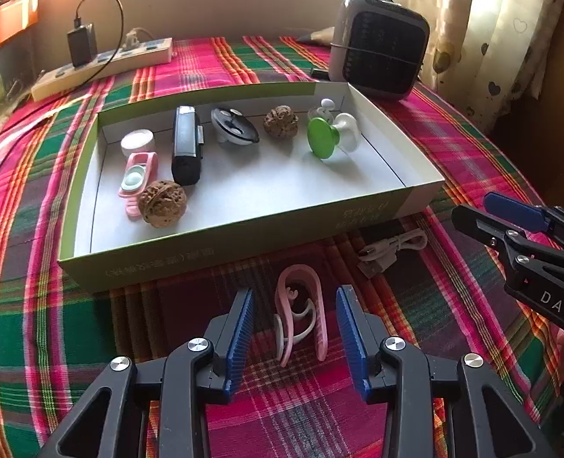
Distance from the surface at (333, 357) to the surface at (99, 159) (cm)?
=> About 21.4 cm.
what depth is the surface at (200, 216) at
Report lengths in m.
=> About 0.161 m.
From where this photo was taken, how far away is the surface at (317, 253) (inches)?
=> About 6.2 in.
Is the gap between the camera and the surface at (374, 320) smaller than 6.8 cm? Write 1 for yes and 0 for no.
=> 0
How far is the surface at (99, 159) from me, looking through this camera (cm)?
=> About 17.2 cm.
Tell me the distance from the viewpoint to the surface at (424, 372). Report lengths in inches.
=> About 2.4 in.
